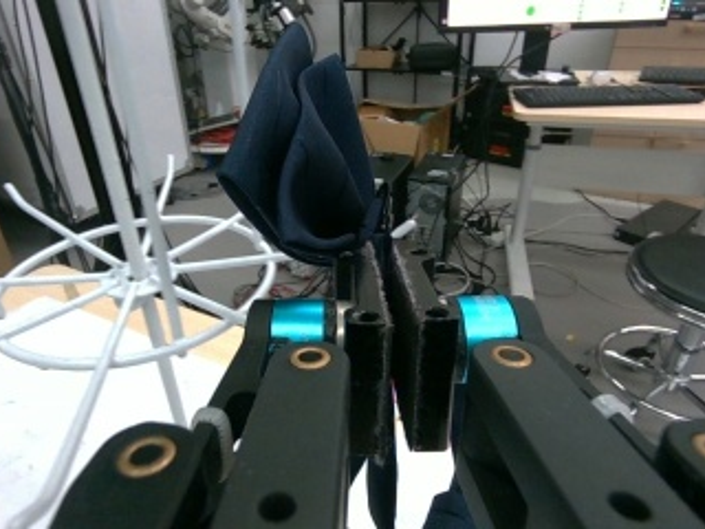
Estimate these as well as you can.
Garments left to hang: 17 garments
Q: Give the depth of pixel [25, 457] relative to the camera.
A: 0.34 m
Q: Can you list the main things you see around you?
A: I can see a dark blue fabric item, a white rack with curved arms, a round stool, a desk with keyboards, a monitor, a cardboard box and cables on the floor.
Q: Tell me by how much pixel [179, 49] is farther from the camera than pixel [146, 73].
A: 0.61 m
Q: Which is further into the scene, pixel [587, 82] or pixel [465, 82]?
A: pixel [465, 82]
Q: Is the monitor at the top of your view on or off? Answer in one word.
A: On
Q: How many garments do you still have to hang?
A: 17 garments
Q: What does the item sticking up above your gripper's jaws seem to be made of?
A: It seems to be made of dark blue fabric.
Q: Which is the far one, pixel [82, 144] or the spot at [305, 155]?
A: pixel [82, 144]
